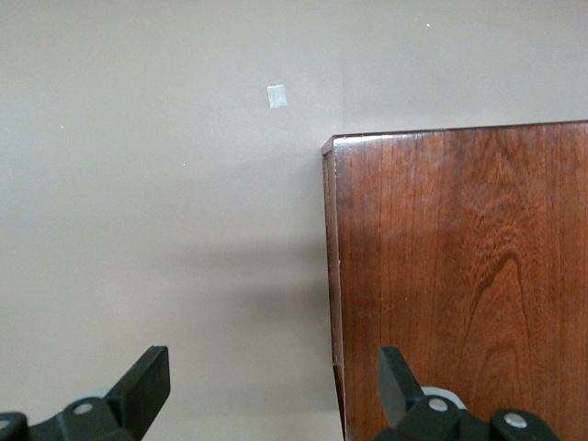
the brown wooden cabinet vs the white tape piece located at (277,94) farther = the white tape piece
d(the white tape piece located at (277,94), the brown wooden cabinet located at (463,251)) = 330 millimeters
